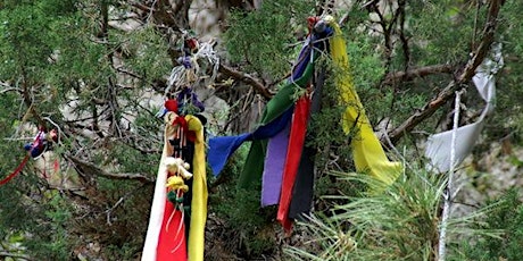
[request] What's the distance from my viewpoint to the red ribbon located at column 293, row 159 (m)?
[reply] About 4.58 metres.
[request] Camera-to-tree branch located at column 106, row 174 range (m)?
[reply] 4.77 metres or so.
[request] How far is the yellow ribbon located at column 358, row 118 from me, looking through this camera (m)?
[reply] 4.56 metres.
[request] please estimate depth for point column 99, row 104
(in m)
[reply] 4.84 metres or so.
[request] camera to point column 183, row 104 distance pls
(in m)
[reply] Close to 4.49 metres.
